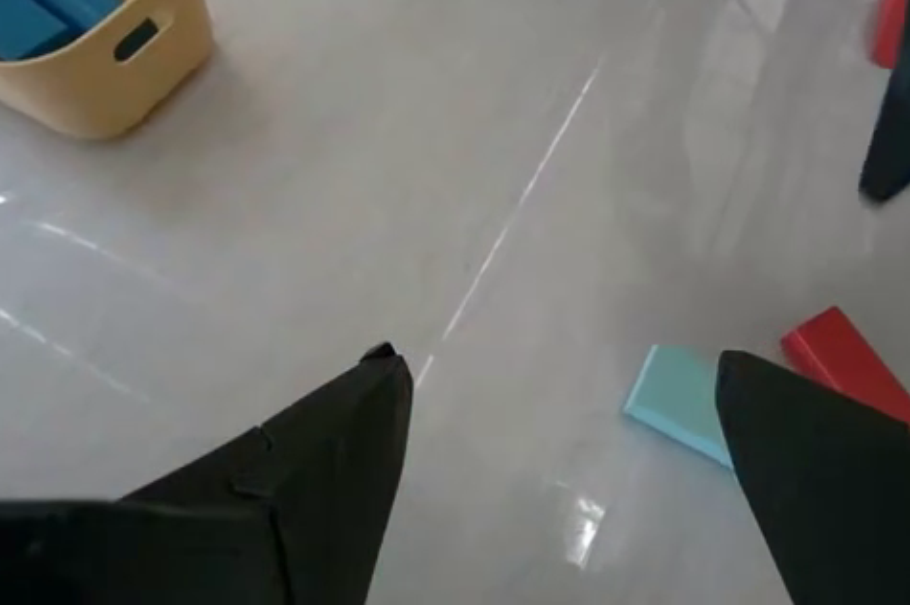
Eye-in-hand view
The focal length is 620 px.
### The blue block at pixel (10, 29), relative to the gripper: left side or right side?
Confirmed: left.

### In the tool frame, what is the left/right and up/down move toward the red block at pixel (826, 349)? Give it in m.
Go 0.112m right and 0.057m down.

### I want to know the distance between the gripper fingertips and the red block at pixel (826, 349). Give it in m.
approx 0.173m

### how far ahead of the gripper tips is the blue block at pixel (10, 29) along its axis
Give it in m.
Around 0.182m forward.

